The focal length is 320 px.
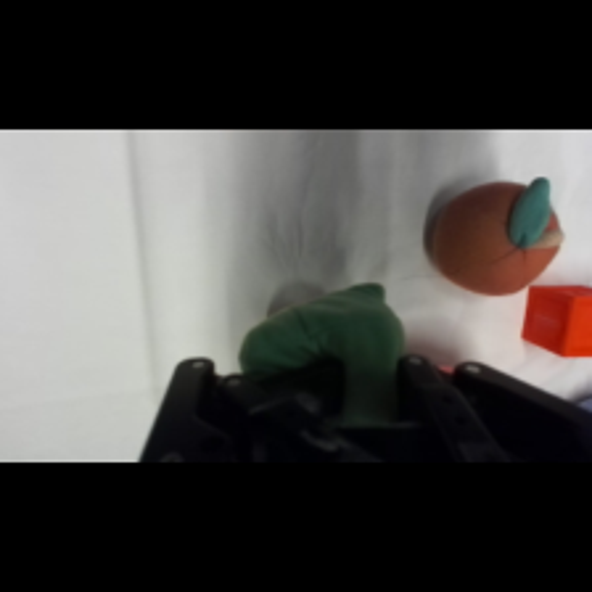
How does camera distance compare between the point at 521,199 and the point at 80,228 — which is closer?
the point at 521,199

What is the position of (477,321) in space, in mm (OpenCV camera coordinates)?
(185, 22, 330)

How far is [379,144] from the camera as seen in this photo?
0.950 ft

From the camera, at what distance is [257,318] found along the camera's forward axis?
321 mm

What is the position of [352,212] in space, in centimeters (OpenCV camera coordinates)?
(5.3, -8.3, 30.2)

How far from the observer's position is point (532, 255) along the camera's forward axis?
0.25m

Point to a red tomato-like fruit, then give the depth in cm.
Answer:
(492, 239), 24.8 cm

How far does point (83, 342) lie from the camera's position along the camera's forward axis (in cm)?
32.1

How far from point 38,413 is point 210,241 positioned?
0.26 meters

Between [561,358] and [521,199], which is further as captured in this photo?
[561,358]

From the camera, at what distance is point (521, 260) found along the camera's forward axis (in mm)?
248

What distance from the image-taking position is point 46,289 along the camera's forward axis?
30.8cm

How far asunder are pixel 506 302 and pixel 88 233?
0.41 meters

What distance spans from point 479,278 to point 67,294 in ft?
1.23

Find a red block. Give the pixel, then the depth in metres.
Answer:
(558,318), 0.291 metres

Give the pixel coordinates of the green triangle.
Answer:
[331,347]

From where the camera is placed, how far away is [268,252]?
1.007 feet

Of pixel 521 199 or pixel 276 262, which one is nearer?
pixel 521 199

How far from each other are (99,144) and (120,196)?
4.6cm

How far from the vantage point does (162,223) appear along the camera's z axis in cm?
29.8
